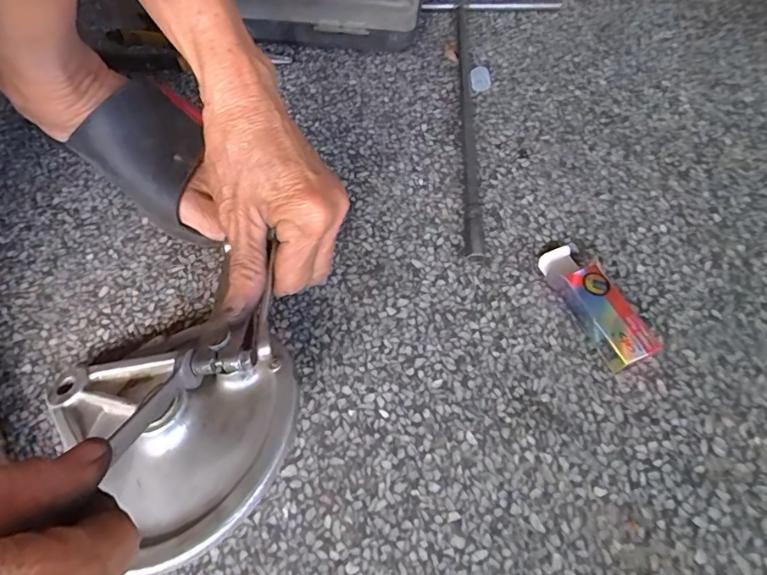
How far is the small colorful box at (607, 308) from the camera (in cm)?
31.2
